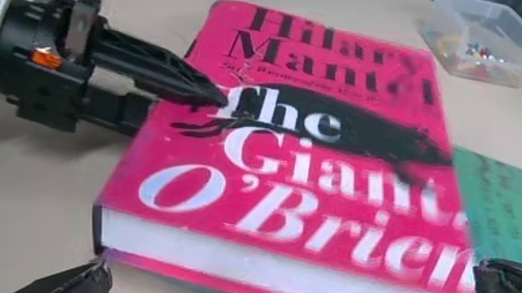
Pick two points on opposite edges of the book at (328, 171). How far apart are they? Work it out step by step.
Physical size ≈ 16.3 cm
Edges: (145, 122), (461, 208)
Size in the image = √((461 - 145)² + (208 - 122)²) = 327 px
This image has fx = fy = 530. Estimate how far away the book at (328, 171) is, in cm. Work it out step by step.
Distance from the camera = focal length × physical size / size in the image = 530 × 16.3 / 327 = 26.4 cm
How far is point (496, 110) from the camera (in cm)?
49.5
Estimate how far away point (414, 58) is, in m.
0.374
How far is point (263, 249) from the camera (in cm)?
22.3
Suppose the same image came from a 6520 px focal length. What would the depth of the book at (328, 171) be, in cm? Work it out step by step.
Distance from the camera = focal length × physical size / size in the image = 6520 × 16.3 / 327 = 325.0 cm
